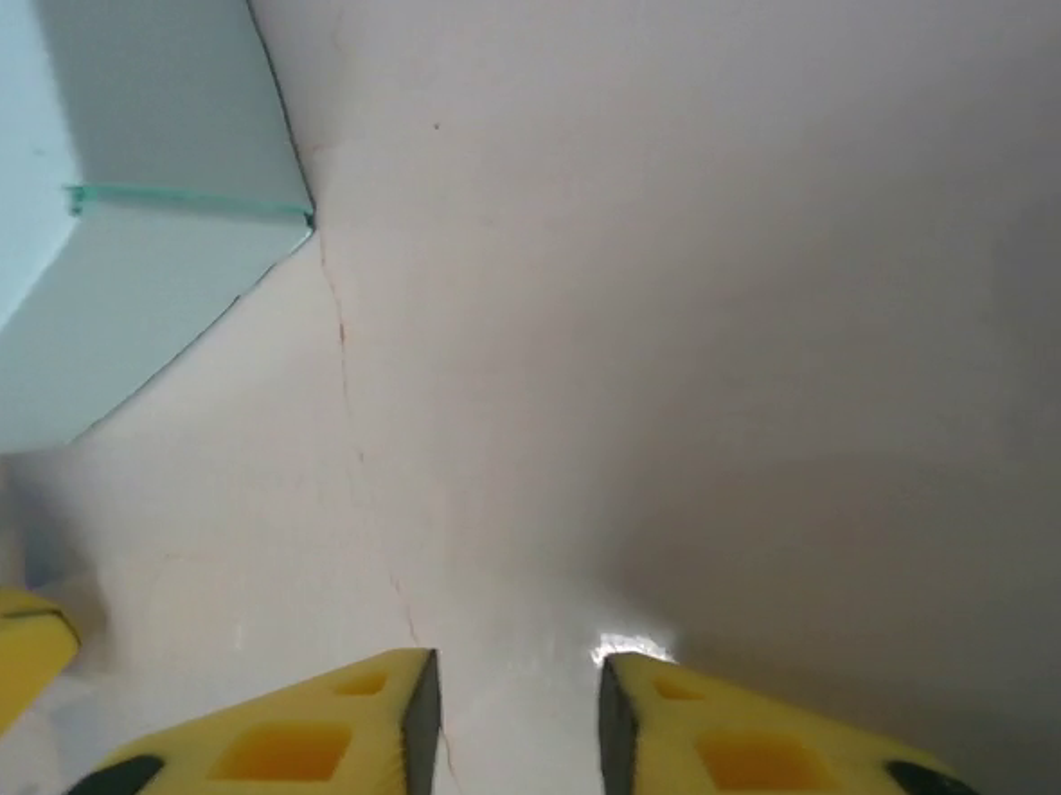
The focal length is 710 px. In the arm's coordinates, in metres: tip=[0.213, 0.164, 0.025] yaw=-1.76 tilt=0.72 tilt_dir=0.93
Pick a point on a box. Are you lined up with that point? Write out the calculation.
Box: at (121, 178)
Where the gripper would land if it went straight down: (583, 643)
Error right in the picture ~ -0.061 m
Error up in the picture ~ 0.068 m
Picture right, in the arm's axes = (cos(yaw), sin(yaw)) = (cos(-1.76), sin(-1.76)) = (-0.188, -0.982)
Picture up, in the arm's axes = (-sin(yaw), cos(yaw)) = (0.982, -0.188)
Move = error right * picture right + error up * picture up = -0.061 * (-0.188, -0.982) + 0.068 * (0.982, -0.188) = (0.078, 0.047) m
Goal = tip + move = (0.213, 0.164) + (0.078, 0.047) = (0.291, 0.211) m
Length of the move = sqrt(0.078**2 + 0.047**2) = 0.091 m
Lined up (within 0.02 m)? 0.091 >= 0.02, so no
